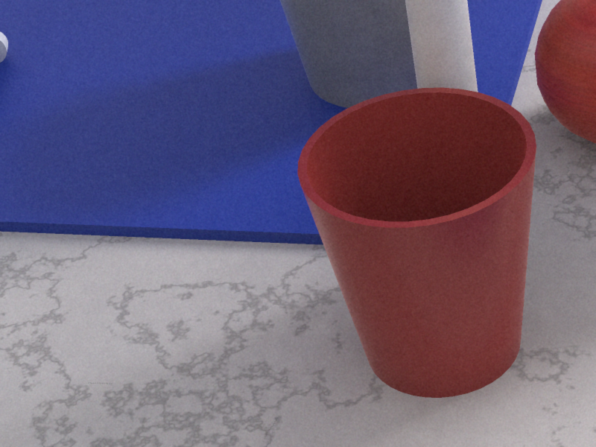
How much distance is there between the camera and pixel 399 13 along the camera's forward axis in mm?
665

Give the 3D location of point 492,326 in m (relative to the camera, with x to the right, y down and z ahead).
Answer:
(0.064, 0.034, 0.544)

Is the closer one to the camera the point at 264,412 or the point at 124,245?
the point at 264,412

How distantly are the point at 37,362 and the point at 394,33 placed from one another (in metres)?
0.195

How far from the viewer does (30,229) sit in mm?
675

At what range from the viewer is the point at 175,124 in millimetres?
713

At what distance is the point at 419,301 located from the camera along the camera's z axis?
52.7 centimetres

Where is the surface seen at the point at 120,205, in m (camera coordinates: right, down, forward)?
(-0.072, -0.007, 0.672)

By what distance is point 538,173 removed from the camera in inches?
25.68

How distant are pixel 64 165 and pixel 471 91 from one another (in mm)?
214

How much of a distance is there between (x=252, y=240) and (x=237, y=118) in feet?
0.268

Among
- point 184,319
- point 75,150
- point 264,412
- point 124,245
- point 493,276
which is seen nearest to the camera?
point 493,276

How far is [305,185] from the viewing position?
1.737 feet

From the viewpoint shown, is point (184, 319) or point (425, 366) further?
point (184, 319)

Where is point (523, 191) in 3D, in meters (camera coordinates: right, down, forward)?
(0.070, -0.010, 0.518)

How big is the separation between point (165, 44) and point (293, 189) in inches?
5.57

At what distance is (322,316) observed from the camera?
0.604 m

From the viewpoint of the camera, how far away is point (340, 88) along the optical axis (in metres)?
0.695

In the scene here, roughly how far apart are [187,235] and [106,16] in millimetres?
186

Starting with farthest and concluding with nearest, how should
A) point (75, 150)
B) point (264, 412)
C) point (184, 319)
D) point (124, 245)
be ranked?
point (75, 150)
point (124, 245)
point (184, 319)
point (264, 412)

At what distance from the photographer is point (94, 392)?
1.941 feet

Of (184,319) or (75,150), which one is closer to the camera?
(184,319)

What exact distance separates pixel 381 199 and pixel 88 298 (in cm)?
12.9
